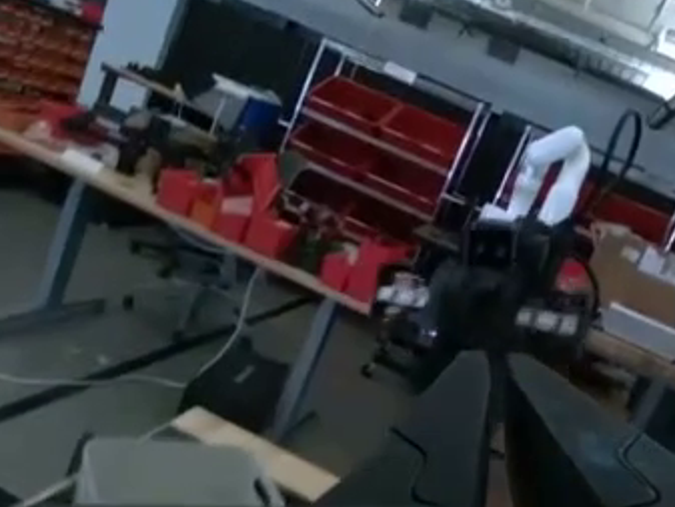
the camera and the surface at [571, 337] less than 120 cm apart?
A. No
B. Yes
B
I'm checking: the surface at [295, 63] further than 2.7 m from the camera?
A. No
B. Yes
B
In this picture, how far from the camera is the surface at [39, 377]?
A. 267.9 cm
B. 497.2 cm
A
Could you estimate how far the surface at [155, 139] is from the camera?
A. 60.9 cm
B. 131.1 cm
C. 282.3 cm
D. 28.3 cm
C
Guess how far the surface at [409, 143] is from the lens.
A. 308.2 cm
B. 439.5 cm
B
